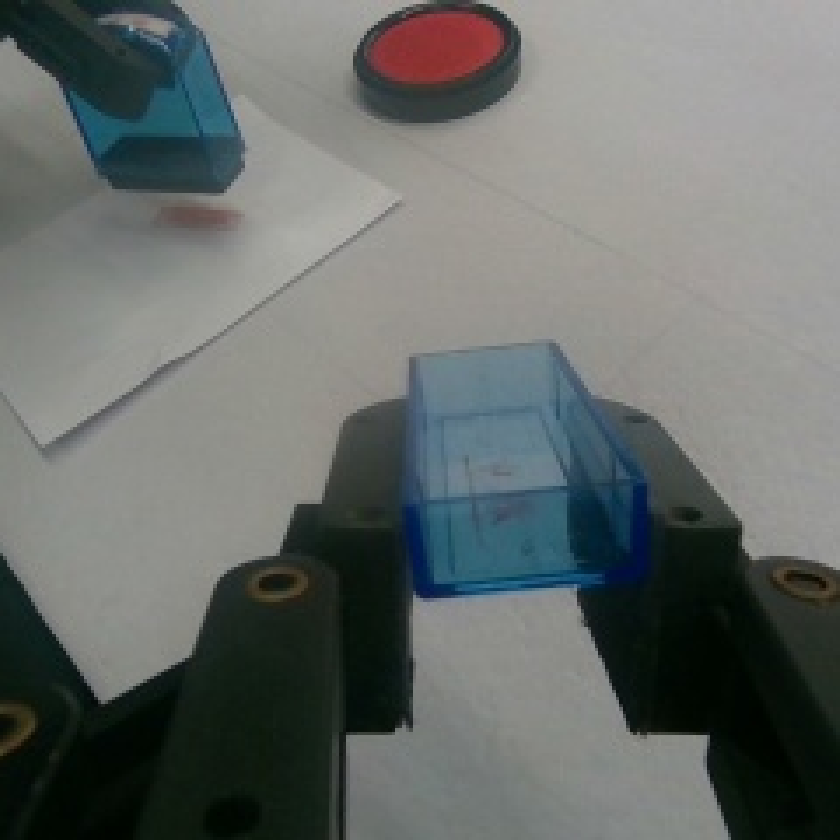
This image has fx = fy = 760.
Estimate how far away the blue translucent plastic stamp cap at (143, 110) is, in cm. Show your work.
True size ≈ 4.9 cm
Endpoints: (85, 133), (219, 82)
Size in the image = √((219 - 85)² + (133 - 82)²) = 143 px
Depth = focal length · true size / size in the image = 760 · 4.9 / 143 = 26.0 cm
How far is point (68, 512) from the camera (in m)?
0.220
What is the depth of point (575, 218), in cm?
26.0
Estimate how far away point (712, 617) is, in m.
0.075
